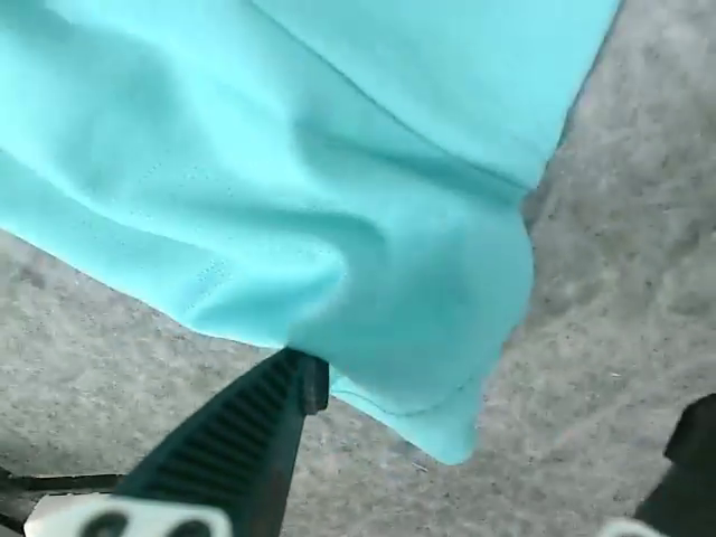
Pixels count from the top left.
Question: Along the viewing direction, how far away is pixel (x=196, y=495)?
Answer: 3.2 inches, roughly.

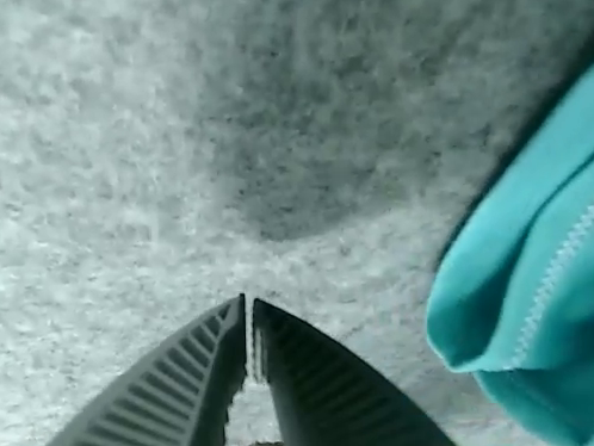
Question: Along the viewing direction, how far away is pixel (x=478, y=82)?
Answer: 4.1 inches, roughly.

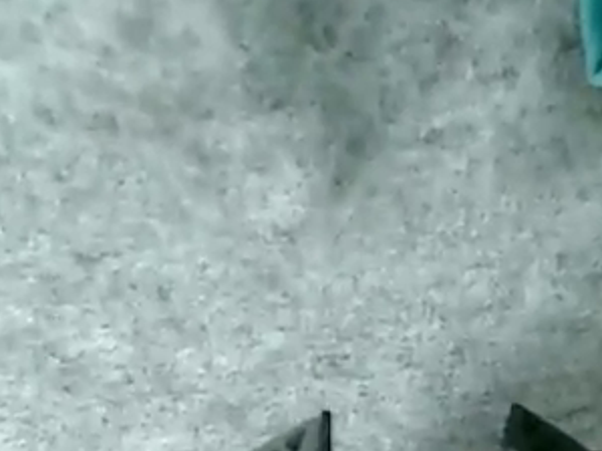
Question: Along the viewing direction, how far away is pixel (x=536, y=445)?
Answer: 4.6 inches, roughly.

